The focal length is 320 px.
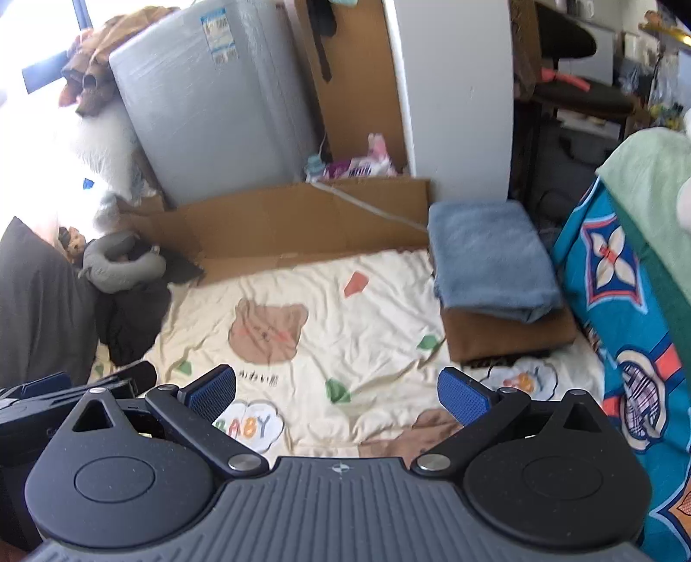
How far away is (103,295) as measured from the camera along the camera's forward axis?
799 mm

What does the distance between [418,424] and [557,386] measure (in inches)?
11.65

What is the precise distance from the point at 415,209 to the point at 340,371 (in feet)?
1.389

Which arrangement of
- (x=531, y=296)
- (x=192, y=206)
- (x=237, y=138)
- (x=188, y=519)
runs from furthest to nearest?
(x=192, y=206)
(x=237, y=138)
(x=531, y=296)
(x=188, y=519)

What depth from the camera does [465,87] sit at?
54.2 centimetres

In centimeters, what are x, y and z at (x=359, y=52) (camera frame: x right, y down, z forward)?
(5.1, -70.2, 74.4)

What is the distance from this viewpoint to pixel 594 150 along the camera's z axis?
25.70 inches

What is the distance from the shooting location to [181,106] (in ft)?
2.262

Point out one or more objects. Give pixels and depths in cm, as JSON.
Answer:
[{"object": "folded blue-grey towel", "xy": [488, 259], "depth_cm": 57.9}, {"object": "white wall pillar", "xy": [458, 99], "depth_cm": 56.5}]

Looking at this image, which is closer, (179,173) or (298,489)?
(298,489)

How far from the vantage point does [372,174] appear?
77.4 centimetres

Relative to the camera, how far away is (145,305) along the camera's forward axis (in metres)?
0.798

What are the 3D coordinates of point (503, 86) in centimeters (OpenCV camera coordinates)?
(34.5, -44.4, 51.9)

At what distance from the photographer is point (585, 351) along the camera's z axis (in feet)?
1.797

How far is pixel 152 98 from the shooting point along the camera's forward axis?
26.26 inches

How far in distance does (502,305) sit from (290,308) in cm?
49.9

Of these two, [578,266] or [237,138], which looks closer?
[578,266]

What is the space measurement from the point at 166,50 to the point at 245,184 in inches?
18.57
